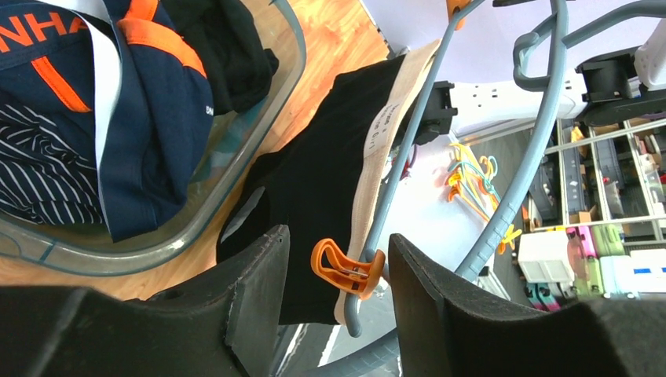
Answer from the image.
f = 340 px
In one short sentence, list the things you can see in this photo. There is a clear bin of dark clothes, a black garment with a tan waistband, grey rack bars, orange clips, black gripper fingers and parts of a white robot arm.
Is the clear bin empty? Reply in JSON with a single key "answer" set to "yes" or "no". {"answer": "no"}
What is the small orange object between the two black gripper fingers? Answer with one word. Clip
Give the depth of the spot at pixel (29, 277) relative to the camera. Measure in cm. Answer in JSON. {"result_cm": 25.5}
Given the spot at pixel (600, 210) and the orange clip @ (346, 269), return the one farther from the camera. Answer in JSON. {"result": "spot at pixel (600, 210)"}
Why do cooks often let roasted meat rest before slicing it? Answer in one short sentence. Resting helps the meat hold on to its juices when it is cut.
